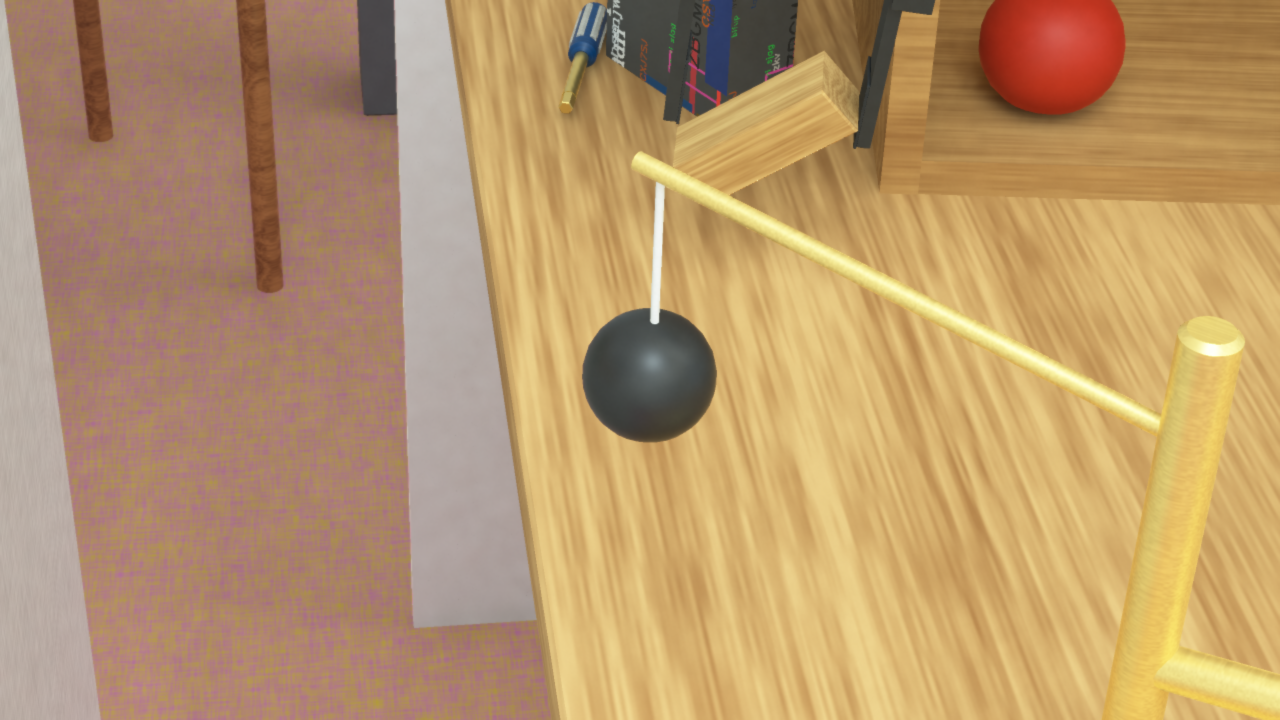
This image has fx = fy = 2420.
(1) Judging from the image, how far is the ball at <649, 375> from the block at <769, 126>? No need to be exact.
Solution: 280 mm.
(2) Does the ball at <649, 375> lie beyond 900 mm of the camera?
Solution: No.
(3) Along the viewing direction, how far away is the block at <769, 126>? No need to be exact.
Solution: 951 mm.
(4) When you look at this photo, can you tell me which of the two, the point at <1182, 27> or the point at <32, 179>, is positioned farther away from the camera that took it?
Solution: The point at <32, 179>.
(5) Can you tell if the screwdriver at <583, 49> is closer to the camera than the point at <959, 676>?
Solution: No.
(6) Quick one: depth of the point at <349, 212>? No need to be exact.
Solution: 2677 mm.
